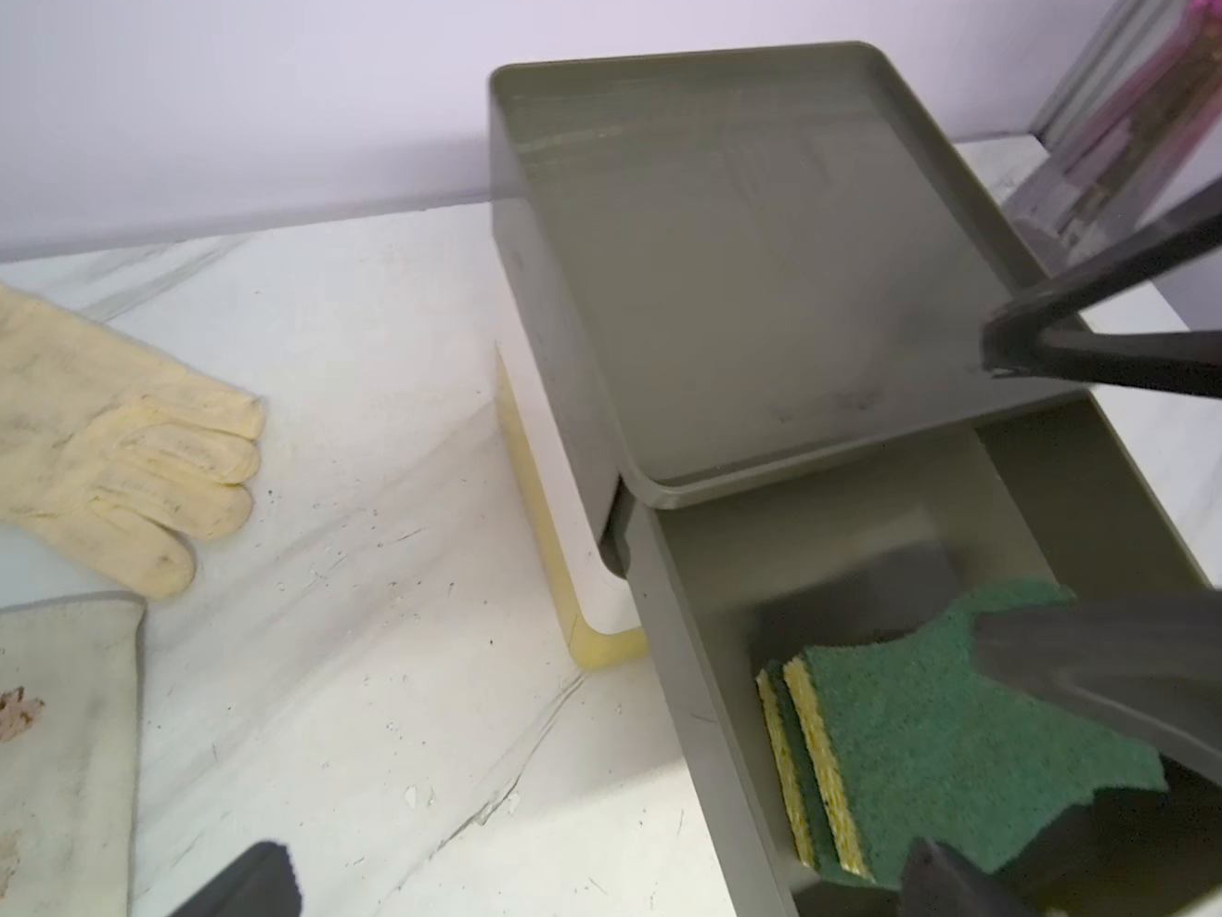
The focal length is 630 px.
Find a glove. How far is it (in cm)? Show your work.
Location: (24, 413)
Endpoints: (2, 521), (96, 325)
Apparent size = √((96 - 2)² + (521 - 325)²) = 217 px
Real size ≈ 13.7 cm
Depth = focal length × real size / apparent size = 630 × 13.7 / 217 = 39.8 cm
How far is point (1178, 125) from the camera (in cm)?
46.9
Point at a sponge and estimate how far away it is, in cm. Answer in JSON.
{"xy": [946, 757], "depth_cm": 19.2}
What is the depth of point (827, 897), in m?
0.217
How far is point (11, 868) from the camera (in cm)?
30.0
